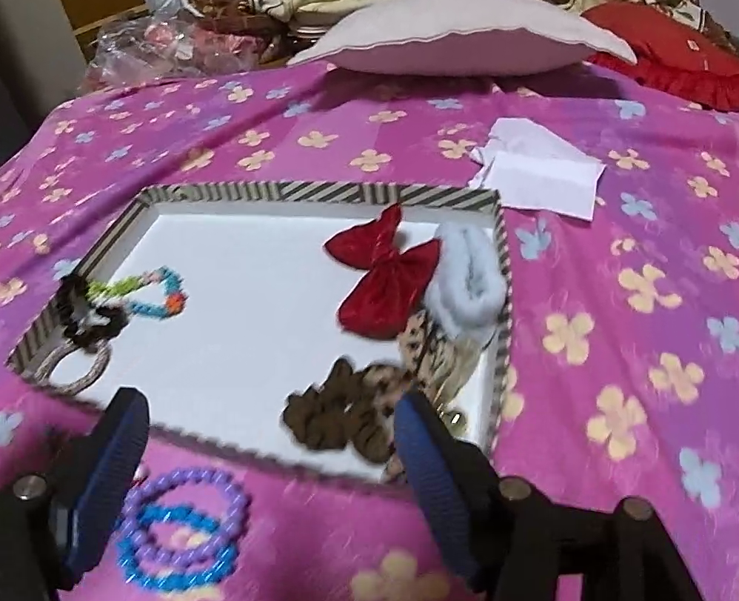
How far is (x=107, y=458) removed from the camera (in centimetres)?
8.0

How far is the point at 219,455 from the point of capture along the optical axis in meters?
0.226

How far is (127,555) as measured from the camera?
0.642 feet

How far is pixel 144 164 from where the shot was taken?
52.2cm

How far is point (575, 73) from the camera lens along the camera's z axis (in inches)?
21.43

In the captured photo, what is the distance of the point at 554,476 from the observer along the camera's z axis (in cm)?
21.9

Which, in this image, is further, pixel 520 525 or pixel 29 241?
pixel 29 241

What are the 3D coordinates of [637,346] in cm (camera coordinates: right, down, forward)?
(18.3, 3.2, 26.7)

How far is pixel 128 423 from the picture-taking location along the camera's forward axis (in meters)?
0.094

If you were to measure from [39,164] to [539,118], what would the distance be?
29.39 inches

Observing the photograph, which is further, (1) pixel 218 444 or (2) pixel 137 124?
(2) pixel 137 124

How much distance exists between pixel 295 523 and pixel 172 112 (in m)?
0.635

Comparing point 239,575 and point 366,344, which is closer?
point 239,575

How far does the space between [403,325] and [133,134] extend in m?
0.567

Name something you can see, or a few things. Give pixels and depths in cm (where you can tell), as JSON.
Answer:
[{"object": "white fluffy scrunchie", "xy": [466, 276], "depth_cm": 26.1}, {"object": "colourful bead bracelet", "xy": [155, 291]}, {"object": "red bow", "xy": [384, 276], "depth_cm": 30.3}, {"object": "folded white paper", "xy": [540, 169], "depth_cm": 37.5}, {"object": "black scrunchie", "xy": [88, 317], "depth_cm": 31.2}]

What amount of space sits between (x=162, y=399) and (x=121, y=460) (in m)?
0.205

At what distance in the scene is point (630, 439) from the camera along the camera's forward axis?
22.0 centimetres

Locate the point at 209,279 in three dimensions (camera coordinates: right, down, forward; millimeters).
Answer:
(-127, -17, 347)
